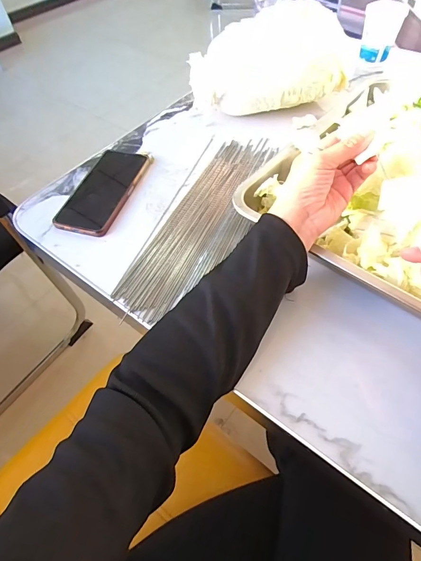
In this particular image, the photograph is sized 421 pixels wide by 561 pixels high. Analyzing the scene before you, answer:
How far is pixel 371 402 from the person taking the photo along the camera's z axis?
0.319 meters

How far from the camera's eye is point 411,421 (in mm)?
308

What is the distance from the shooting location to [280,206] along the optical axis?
0.338 m

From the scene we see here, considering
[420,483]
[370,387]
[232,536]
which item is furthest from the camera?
[232,536]

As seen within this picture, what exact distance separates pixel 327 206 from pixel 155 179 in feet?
0.898

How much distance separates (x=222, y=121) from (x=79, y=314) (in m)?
0.835

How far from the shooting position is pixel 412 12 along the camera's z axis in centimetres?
109.6

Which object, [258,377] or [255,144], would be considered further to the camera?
[255,144]

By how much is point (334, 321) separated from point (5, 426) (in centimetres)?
114.8

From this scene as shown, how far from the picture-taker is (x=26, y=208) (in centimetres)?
49.9

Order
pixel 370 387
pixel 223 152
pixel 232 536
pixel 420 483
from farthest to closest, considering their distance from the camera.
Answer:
pixel 223 152 > pixel 232 536 > pixel 370 387 > pixel 420 483

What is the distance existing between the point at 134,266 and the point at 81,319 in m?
0.851

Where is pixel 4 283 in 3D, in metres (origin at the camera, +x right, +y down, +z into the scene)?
(-0.723, 0.011, 1.223)

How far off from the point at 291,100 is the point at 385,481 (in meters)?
0.533

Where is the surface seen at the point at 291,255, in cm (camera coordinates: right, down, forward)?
(7.6, -2.3, 32.8)

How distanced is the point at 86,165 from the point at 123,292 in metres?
0.264

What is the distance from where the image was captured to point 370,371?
0.335 m

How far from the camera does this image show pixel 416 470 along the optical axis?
28.5cm

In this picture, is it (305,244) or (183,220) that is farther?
(183,220)

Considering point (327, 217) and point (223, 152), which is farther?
point (223, 152)

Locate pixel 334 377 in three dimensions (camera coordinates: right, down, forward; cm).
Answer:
(11.9, 9.3, 33.4)

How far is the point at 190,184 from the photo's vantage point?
51.4 cm

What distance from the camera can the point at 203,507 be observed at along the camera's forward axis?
0.492 metres
